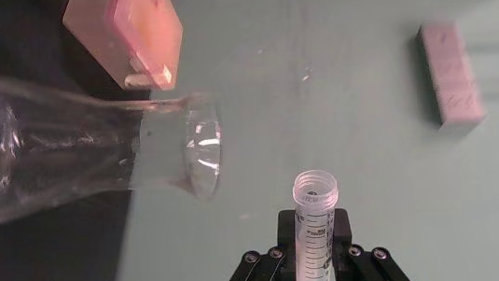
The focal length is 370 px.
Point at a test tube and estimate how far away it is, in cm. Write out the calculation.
Location: (314, 187)
Edge pixels: (295, 232), (332, 232)
Apparent span = 332 − 295 = 37 px
Real span ≈ 1.5 cm
Distance from the camera = focal length × real span / apparent span = 370 × 1.5 / 37 = 15.0 cm
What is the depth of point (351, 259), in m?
0.134
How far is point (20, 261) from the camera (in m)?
0.242
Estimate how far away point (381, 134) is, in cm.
81.2
